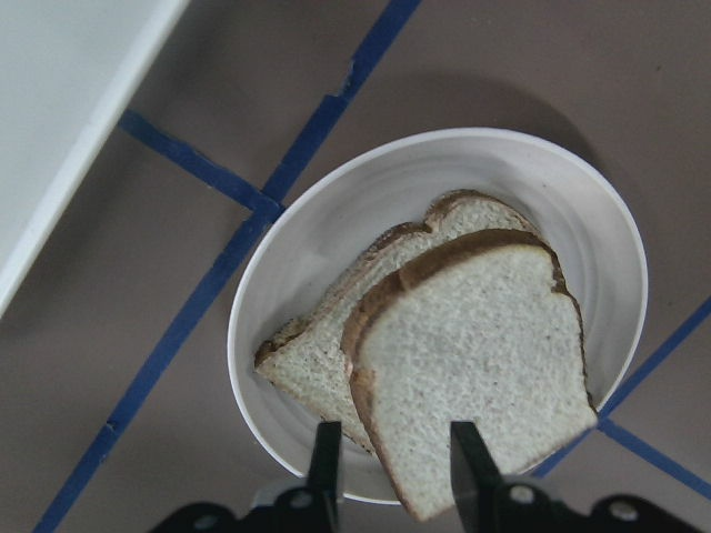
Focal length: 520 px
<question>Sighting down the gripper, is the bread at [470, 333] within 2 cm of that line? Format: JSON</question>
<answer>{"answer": false}</answer>
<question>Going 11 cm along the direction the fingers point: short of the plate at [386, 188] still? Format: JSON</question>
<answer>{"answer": false}</answer>
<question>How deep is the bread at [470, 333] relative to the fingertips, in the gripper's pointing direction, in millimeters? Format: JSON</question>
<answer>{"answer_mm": 57}</answer>
